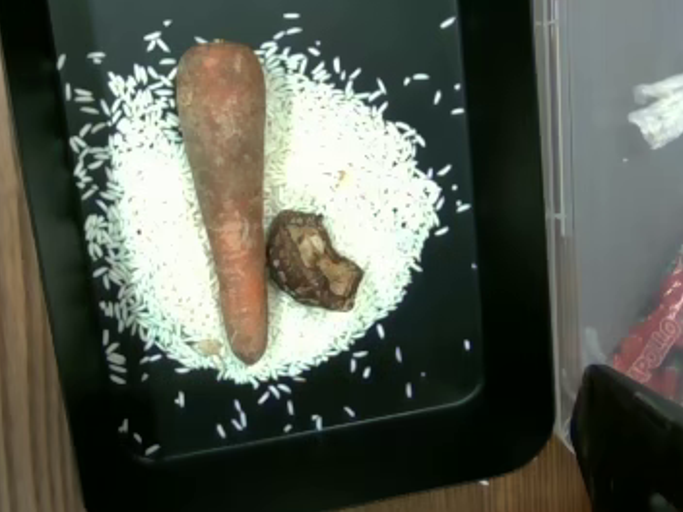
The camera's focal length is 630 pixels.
sideways alignment to the carrot stick seen at [229, 175]: left 1.5 cm
the black tray seen at [20, 117] left/right from fingers: left 9.2 cm
forward gap from fingertips along the approach axis to the carrot stick seen at [229, 175]: 13.6 cm
fingertip approach distance the black tray seen at [20, 117]: 14.6 cm
